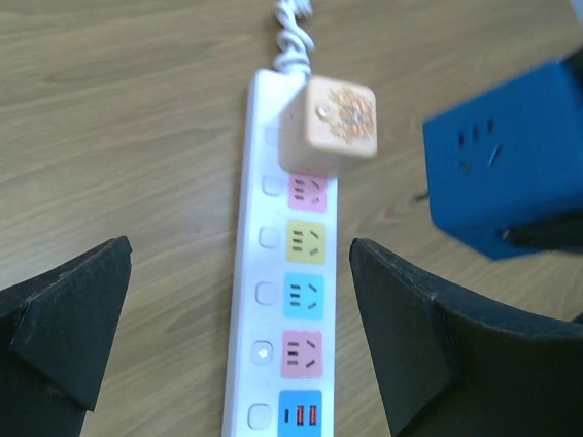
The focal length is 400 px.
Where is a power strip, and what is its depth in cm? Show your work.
Pixel: (281, 347)
Edge pixels: (236, 256), (336, 258)
Size in pixels = √((336 - 236)² + (258 - 256)²) = 100 px
True size ≈ 8.0 cm
Depth = focal length · true size / size in pixels = 400 · 8.0 / 100 = 32.0 cm
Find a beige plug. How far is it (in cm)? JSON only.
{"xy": [330, 119], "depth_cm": 28.0}
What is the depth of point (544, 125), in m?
0.151
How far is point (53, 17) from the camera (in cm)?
32.5
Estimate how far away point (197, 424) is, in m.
0.289
